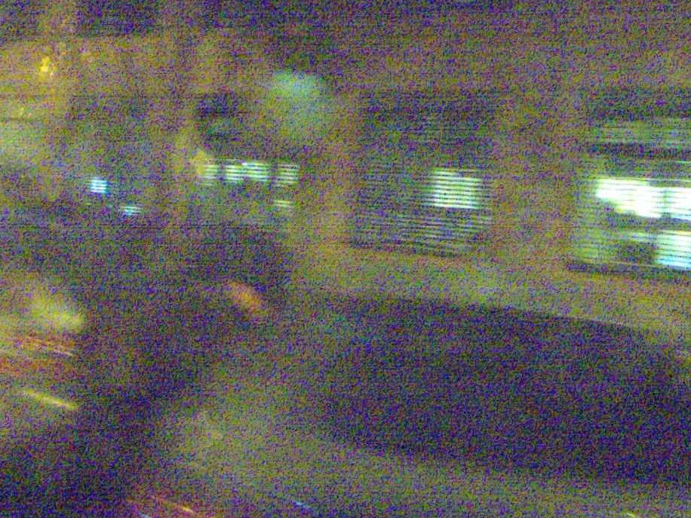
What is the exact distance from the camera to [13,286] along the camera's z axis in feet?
11.3

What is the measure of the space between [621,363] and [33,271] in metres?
2.87

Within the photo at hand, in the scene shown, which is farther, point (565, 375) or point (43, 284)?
point (43, 284)

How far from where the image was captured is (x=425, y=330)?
2.10 metres

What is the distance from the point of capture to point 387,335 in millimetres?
2131

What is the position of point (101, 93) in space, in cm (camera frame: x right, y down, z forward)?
(-524, -341, 1566)

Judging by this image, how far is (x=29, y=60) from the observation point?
1683 centimetres

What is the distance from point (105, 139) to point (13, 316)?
13.2 m

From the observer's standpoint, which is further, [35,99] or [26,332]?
[35,99]

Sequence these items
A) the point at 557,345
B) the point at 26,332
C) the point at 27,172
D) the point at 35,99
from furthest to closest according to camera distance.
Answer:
the point at 27,172 → the point at 35,99 → the point at 26,332 → the point at 557,345

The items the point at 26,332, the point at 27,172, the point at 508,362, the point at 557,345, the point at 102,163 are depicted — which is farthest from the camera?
the point at 27,172

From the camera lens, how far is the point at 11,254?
3.39 meters

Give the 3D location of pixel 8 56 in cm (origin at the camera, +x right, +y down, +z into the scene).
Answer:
(-797, -462, 1715)

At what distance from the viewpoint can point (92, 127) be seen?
15.8 metres

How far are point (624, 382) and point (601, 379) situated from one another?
6.2 inches

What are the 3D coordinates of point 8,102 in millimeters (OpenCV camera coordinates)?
(-8011, -3571, 17214)

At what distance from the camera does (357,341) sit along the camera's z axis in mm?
2036

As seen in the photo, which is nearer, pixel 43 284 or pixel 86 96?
pixel 43 284

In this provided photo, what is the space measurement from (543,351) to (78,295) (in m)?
2.22

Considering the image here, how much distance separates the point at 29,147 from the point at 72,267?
48.8ft

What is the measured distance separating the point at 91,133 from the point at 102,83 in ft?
3.58

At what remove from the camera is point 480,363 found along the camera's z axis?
2054mm

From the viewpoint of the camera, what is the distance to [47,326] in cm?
326
